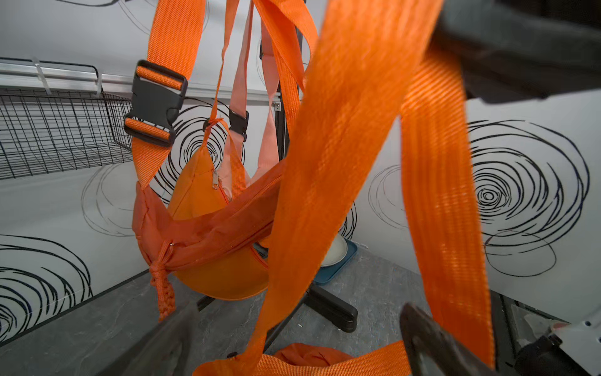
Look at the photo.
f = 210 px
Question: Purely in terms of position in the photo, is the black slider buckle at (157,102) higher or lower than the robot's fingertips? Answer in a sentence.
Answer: The black slider buckle at (157,102) is higher in the photo.

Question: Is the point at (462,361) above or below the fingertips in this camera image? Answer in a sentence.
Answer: In the camera image, the point at (462,361) is below the fingertips.

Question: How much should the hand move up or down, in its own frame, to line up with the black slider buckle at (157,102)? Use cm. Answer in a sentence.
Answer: In the gripper's frame, the vertical correction needed to align with the black slider buckle at (157,102) is 6.9 cm up.

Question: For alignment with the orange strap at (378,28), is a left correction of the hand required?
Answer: no

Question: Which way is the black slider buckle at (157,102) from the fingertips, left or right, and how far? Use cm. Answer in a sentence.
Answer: The left-right offset of the black slider buckle at (157,102) with respect to the end effector is 12.8 cm left.

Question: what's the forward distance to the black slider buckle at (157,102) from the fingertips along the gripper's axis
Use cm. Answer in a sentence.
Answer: Counting only the direction the gripper points, the black slider buckle at (157,102) is ahead of the jaw tips by 14.2 cm.

